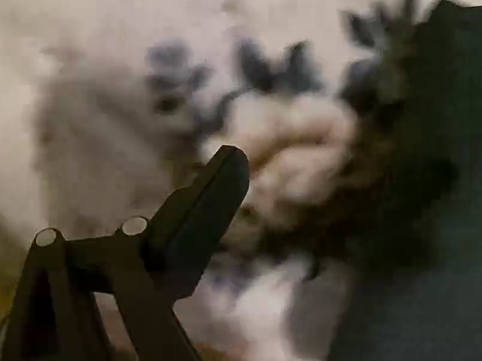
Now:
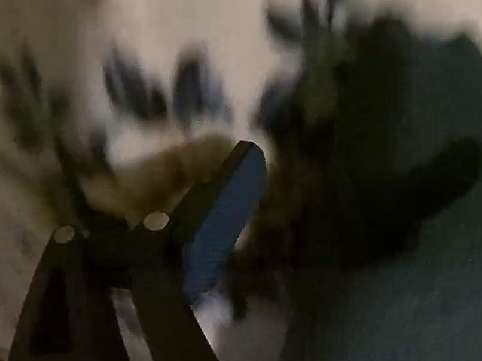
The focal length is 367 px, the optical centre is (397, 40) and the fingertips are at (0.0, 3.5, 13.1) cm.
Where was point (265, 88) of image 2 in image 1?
[350, 74]
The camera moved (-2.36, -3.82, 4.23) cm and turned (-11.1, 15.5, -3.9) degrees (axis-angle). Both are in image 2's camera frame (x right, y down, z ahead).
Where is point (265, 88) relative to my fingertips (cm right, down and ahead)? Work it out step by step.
Match in image 1: (350, 74)
Lens distortion: small
Corrected for the turn = (350, 74) rotated by (11.1, -15.5, 3.9) degrees = (242, -5)
Shift in y = -5 - 88 = -93 px
Pixels from centre = -5 - 40 = -45 px
Depth = (focal length · move down - pixels from centre · move ahead) / shift = (367 · (-3.82) - (-45) · 4.23) / (-93) = (-1401.94 - (-190.35)) / (-93) = -1211.59 / (-93) = 13.0 cm
Right of the camera ≈ -5.0 cm
Down from the camera ≈ 1.8 cm
From the fingertips = (right, down, depth) - fingertips = (-5.0, 1.8, 13.0) - (0.0, 3.5, 13.1) = (-5.0, -1.7, -0.1) cm
Between the fingers? maybe
